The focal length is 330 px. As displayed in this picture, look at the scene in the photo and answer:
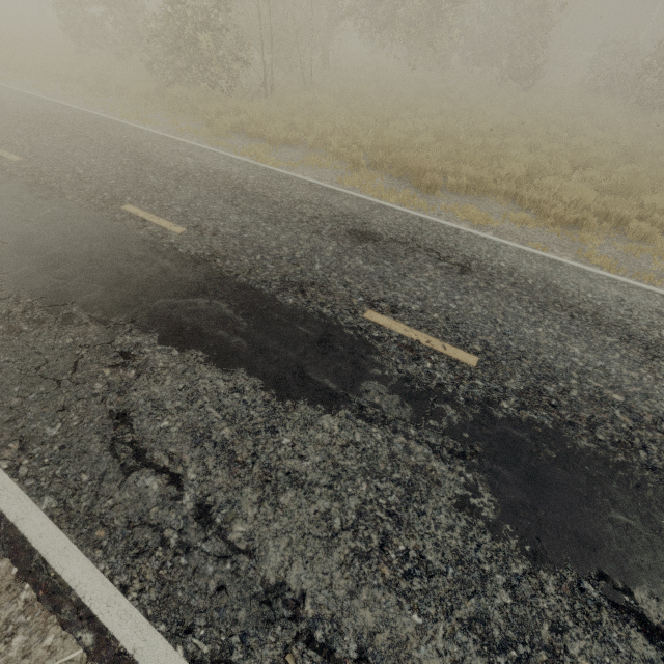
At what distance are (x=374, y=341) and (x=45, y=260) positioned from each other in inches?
191

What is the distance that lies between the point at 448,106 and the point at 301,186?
416 inches

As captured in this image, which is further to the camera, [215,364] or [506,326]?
[506,326]

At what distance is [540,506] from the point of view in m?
2.86

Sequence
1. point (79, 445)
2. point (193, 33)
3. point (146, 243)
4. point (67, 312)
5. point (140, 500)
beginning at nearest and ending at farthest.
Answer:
point (140, 500) < point (79, 445) < point (67, 312) < point (146, 243) < point (193, 33)

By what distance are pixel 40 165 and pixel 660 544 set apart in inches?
441

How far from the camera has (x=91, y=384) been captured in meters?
3.46

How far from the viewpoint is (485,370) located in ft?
12.7

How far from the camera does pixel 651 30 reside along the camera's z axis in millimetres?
27438

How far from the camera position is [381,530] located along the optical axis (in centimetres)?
267

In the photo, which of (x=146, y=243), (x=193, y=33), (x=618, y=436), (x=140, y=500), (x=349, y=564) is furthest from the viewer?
(x=193, y=33)

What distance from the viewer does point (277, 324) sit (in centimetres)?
420

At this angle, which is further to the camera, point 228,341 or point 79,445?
point 228,341

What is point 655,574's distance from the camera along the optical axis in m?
2.56

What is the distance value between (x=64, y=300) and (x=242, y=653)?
4341 mm

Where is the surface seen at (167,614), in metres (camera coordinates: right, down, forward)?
(-1.13, 1.94, 2.28)

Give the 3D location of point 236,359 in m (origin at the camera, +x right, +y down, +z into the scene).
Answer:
(-1.09, 0.31, 3.77)

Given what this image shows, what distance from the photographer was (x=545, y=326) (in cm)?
455

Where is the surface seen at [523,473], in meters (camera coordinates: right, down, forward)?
(1.76, 1.30, 3.05)

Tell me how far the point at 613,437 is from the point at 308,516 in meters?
3.16

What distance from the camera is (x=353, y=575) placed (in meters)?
2.46

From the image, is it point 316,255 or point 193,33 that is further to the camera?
point 193,33

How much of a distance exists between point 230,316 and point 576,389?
4.19m
